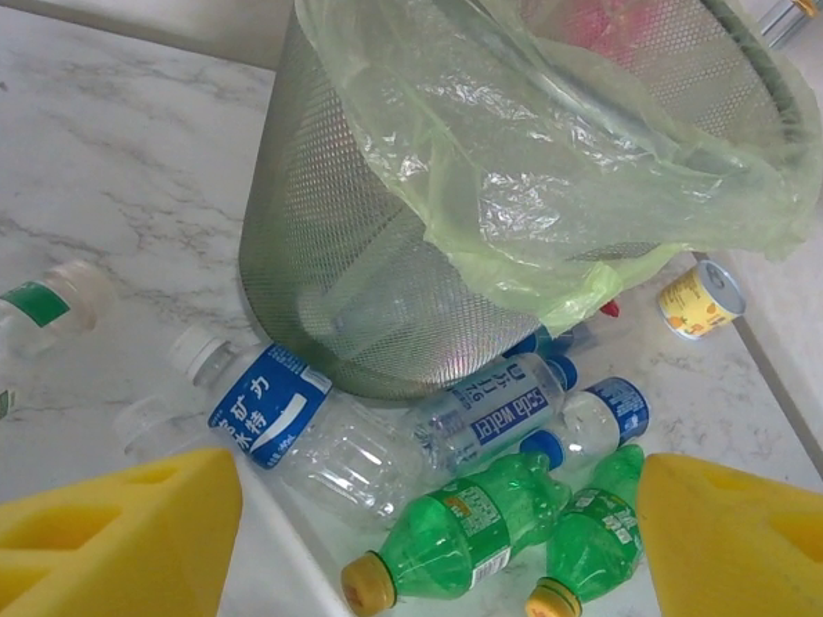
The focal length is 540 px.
Aiming the end effector at the green bottles requires, in the camera image, a move down.
From the hand's current position, the green bottles are to the right.
The distance from the camera to the green label is 28.6 centimetres.
The forward distance from the fingertips along the approach axis to the green bottles is 14.3 centimetres.
